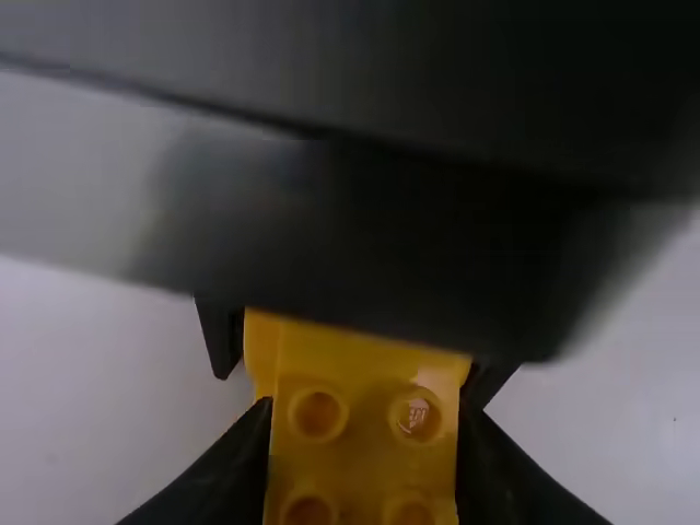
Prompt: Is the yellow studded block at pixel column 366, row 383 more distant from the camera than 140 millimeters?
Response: no

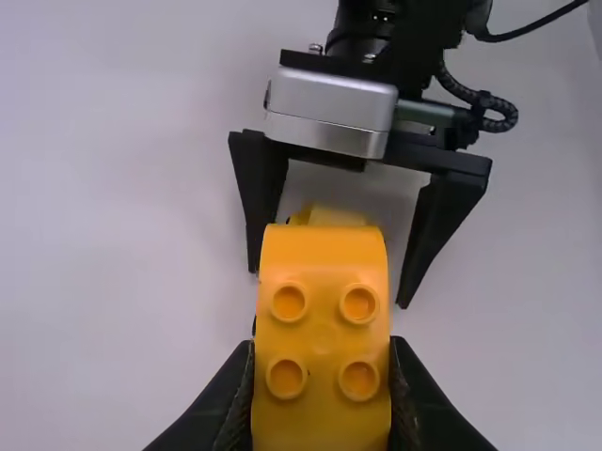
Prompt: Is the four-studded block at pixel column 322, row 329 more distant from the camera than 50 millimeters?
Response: yes

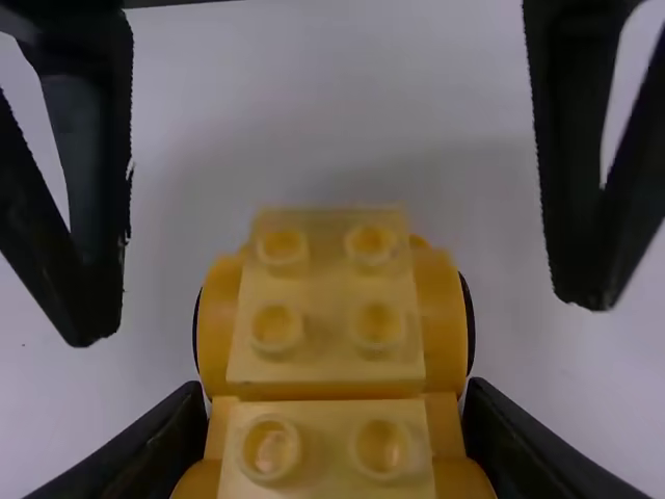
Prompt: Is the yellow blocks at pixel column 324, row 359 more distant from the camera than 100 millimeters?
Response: no

